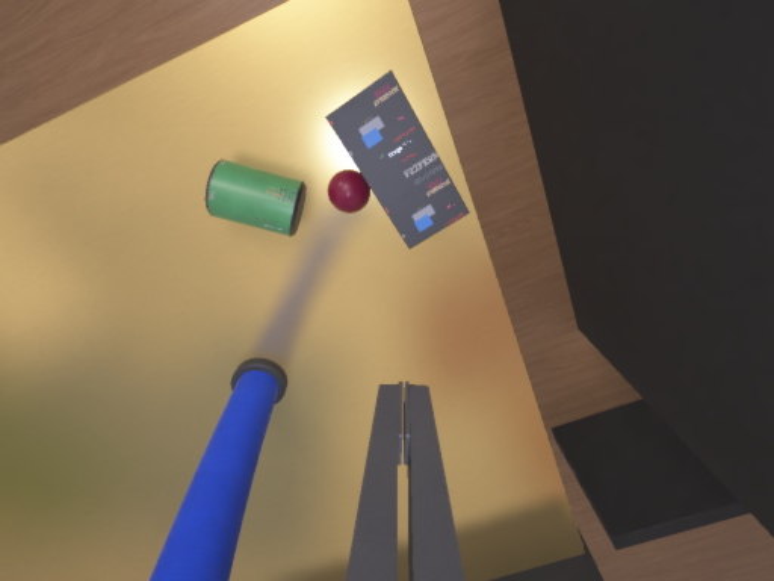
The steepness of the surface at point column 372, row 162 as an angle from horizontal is 0°.
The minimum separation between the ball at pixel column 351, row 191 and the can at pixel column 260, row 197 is 3 cm.
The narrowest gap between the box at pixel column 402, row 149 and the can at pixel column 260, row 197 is 9 cm.
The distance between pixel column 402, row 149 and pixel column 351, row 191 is 19 cm.
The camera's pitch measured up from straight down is 24°.
